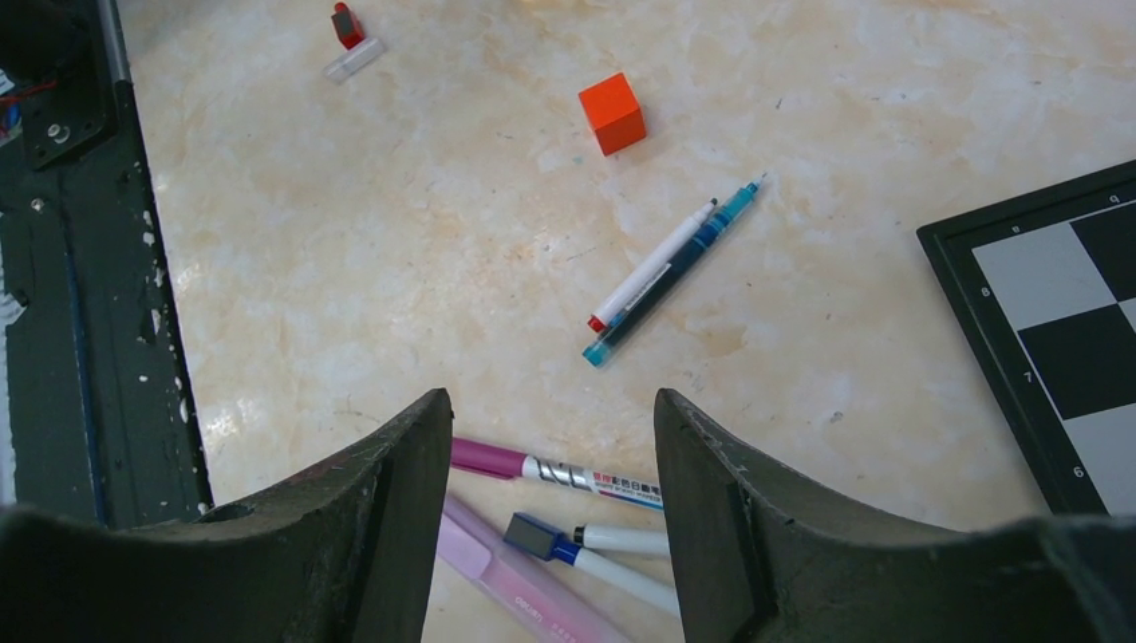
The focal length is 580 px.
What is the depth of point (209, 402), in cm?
32.8
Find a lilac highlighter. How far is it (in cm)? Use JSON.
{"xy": [507, 575], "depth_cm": 24.8}
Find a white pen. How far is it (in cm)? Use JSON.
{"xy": [602, 536], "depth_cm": 24.8}
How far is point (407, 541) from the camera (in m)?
0.10
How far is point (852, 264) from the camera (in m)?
0.26
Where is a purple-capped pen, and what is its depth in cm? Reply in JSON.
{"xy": [499, 462], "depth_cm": 26.8}
